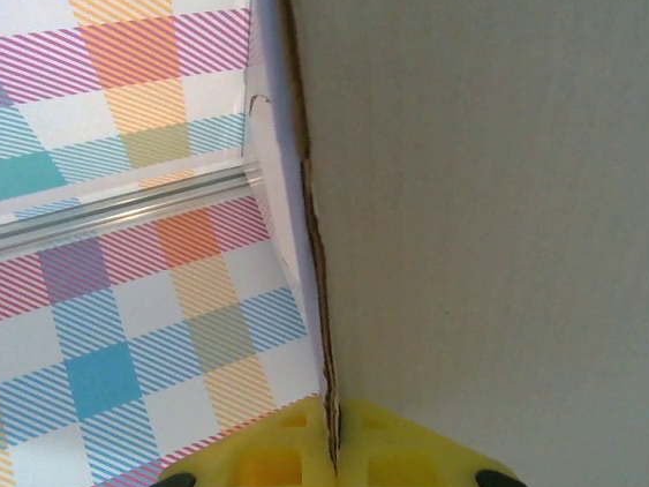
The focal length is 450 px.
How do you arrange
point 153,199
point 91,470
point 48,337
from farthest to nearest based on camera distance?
point 153,199 > point 48,337 > point 91,470

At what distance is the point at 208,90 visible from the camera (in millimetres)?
572

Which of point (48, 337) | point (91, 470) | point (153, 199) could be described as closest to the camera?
point (91, 470)

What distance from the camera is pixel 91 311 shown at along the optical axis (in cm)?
67.5

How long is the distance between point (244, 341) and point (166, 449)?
186mm

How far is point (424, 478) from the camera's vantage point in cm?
6.9

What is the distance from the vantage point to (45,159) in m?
0.576

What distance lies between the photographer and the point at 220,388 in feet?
2.208

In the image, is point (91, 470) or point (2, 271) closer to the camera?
point (91, 470)

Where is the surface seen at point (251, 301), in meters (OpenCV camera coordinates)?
(-0.117, 0.094, 0.728)

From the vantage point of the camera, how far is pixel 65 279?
684 millimetres

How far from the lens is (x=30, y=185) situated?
61.1 cm

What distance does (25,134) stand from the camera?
525mm

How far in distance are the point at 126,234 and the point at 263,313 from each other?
0.831 feet

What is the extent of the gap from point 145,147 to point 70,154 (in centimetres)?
9.4

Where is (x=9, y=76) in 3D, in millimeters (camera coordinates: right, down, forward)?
(-310, -164, 447)

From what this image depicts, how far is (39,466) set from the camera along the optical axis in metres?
0.595

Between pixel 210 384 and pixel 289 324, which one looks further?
pixel 289 324

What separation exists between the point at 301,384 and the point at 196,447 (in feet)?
0.571

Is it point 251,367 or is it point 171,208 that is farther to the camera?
point 171,208

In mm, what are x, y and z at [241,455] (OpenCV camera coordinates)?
(-13, 33, 69)

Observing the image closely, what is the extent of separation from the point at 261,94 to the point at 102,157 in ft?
0.829

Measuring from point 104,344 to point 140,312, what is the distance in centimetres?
6.7
